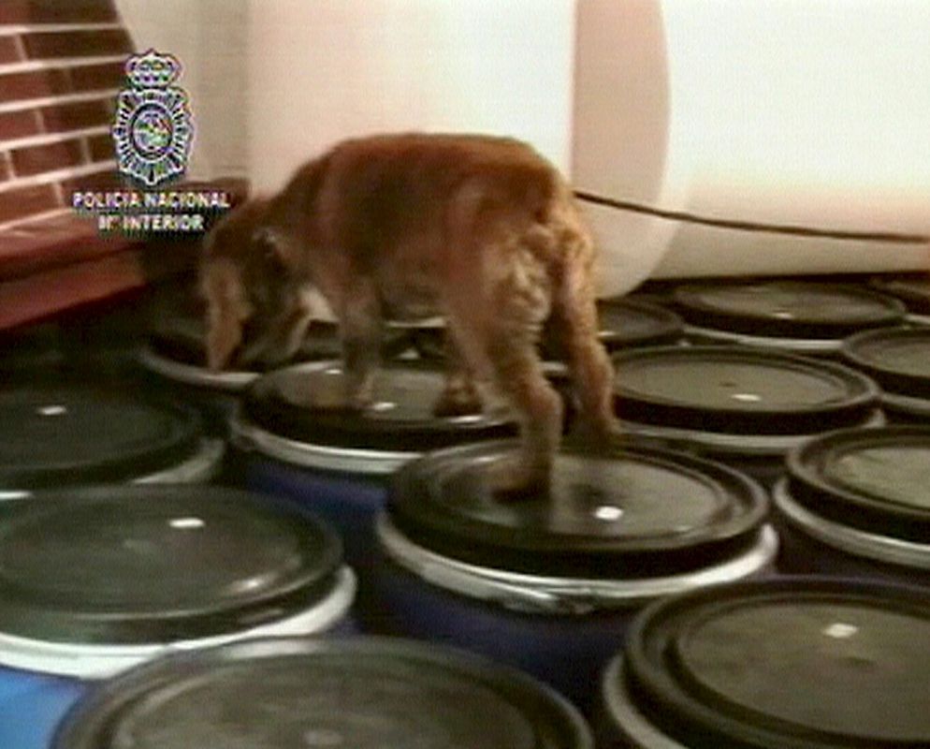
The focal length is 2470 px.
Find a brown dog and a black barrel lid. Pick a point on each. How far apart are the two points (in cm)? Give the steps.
Brown dog: at (420, 267), depth ≈ 323.2 cm
Black barrel lid: at (581, 512), depth ≈ 314.7 cm
Gap in the image plane ≈ 37.8 cm
Depth gap = 323.2 - 314.7 = 8.5 cm
Straight-line distance = √(gap in the image plane² + depth gap²) = √(37.8² + 8.5²) = 38.7 cm
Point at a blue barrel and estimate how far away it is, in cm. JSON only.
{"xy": [560, 553], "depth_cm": 301.7}
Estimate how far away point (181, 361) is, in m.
3.895
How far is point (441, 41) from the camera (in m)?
3.894
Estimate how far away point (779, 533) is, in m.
3.288
